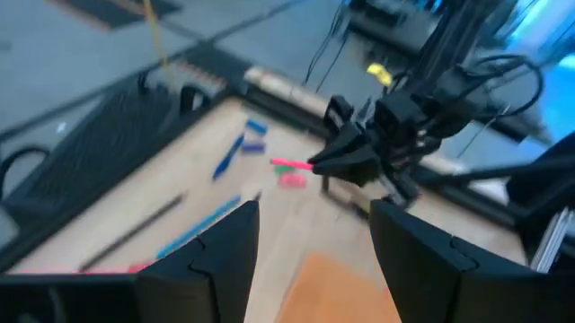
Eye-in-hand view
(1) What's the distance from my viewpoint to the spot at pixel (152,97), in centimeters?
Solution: About 103.7 centimeters.
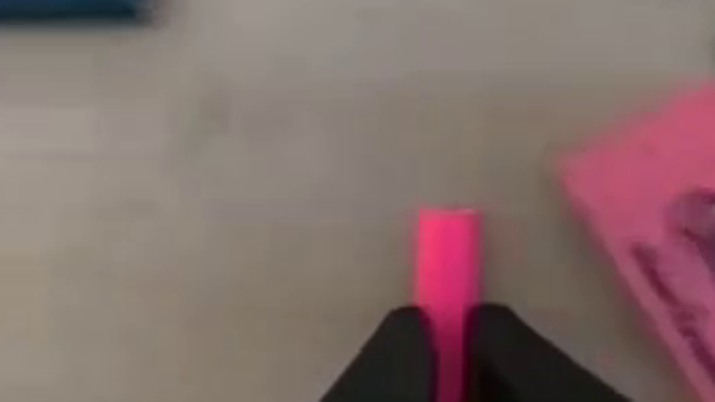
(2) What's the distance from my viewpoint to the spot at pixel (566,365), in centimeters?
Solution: About 8.7 centimeters.
